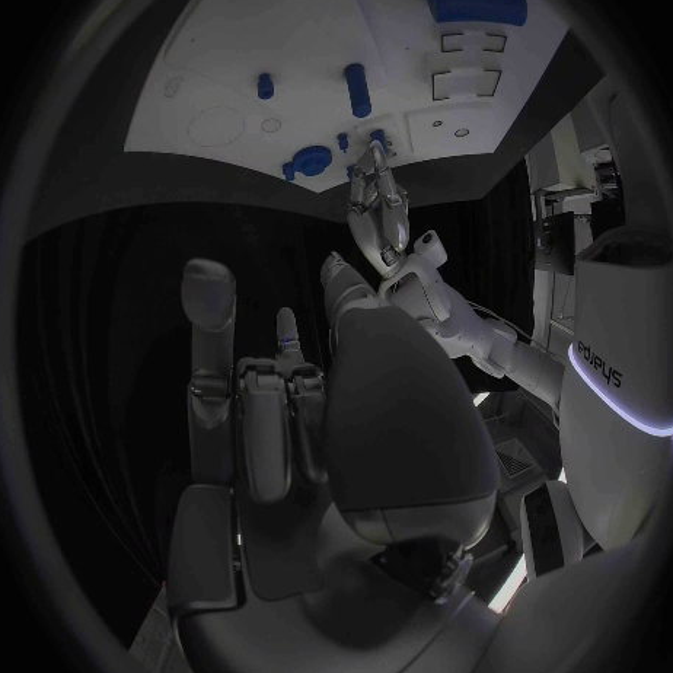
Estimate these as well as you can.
Q1. Order the point at (503, 300) and the point at (210, 153) by distance to the camera: which is closest?
A1. The point at (210, 153)

Q2. Checking: how far is the point at (468, 260) from my camera right now?
A2. About 116.8 centimetres

Q3. In this image, is the point at (325, 182) over 30 centimetres away from the camera? Yes or no?
A3. Yes

Q4. Give me the depth of the point at (193, 190).
A4. About 23.6 centimetres

Q5. What's the distance to the point at (414, 200) from the camera position?
A5. About 60.4 centimetres

